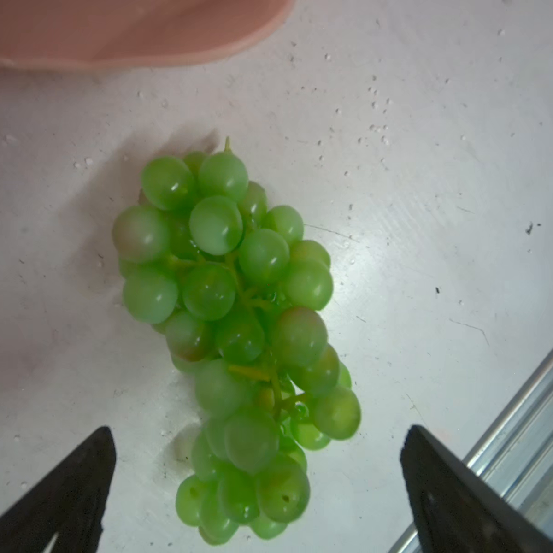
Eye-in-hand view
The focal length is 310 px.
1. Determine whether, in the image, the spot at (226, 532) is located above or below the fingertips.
below
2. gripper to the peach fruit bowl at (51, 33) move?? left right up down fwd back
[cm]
5.7 to the left / 10.5 up / 4.7 forward
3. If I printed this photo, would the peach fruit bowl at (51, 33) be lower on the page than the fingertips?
no
